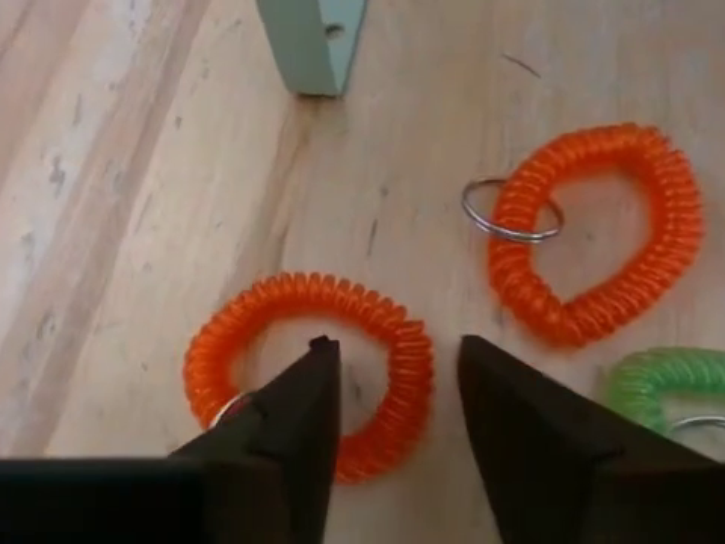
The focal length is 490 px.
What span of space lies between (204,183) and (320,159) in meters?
0.03

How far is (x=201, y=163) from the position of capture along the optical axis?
0.13 metres

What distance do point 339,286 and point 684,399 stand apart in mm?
79

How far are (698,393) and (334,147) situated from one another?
0.10 meters

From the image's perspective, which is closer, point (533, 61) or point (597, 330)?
point (597, 330)

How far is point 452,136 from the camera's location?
5.03 inches

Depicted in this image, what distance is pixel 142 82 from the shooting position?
0.470 feet

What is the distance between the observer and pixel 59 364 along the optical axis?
0.12m

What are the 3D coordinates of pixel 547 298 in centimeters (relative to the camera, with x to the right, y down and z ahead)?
(4.1, 0.6, 10.9)

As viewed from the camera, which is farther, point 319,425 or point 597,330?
point 597,330

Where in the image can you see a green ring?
(712,386)

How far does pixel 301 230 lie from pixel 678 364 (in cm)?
9.0

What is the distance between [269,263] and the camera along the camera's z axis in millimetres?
122

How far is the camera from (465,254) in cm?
11.8

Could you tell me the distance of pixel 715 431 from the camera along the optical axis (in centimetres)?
10.3

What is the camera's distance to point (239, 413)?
0.224 feet

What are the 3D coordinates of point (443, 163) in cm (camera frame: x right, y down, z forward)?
(2.1, -2.8, 12.6)

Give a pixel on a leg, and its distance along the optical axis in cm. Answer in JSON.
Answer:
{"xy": [316, 38], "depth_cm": 11.7}

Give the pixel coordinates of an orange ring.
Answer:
[228,355]
